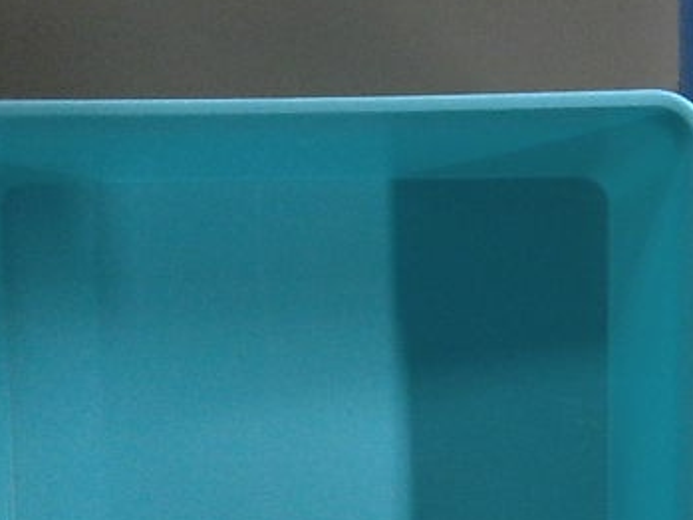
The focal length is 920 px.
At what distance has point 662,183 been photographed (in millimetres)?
263

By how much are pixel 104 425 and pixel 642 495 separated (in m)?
0.20

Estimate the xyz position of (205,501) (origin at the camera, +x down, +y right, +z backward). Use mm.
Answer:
(90, -52, -346)

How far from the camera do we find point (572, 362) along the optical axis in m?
0.33

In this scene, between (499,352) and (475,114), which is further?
(499,352)

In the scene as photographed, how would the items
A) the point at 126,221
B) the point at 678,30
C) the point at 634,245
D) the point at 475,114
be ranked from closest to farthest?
the point at 475,114 → the point at 634,245 → the point at 678,30 → the point at 126,221

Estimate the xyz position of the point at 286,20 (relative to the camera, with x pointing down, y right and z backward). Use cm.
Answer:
(-8.6, -2.1, -34.5)

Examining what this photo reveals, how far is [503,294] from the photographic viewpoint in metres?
0.33

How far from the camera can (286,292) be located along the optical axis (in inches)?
13.49

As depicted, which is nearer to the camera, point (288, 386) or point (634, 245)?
point (634, 245)

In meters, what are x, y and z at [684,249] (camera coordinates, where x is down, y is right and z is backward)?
(-0.003, 0.090, -0.239)

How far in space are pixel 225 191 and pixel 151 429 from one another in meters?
0.09

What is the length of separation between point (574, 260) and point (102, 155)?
16.4cm

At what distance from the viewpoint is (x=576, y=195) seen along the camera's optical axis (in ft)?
1.08

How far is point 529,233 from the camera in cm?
33.1

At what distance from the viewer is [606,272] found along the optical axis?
1.073 feet

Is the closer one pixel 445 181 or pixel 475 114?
pixel 475 114

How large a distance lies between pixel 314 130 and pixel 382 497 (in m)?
0.15

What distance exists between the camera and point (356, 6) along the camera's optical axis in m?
0.34

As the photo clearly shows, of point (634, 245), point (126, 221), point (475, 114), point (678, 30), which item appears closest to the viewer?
point (475, 114)

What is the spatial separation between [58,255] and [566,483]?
8.04 inches

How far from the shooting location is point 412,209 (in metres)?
0.34

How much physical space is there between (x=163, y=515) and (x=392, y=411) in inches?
3.68
